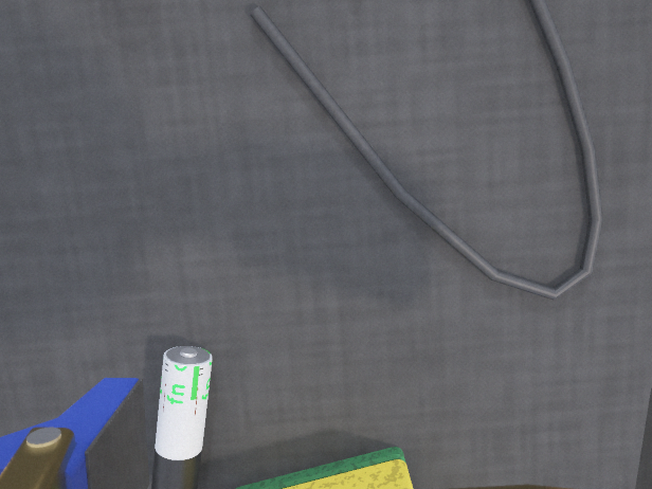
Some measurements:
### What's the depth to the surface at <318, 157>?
Estimated at 16.0 cm.

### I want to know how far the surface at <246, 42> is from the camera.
Depth: 15.3 cm.

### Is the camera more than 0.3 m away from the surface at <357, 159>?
nope

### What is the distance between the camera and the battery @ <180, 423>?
About 16.1 cm.

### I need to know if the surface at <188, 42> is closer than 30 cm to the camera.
yep

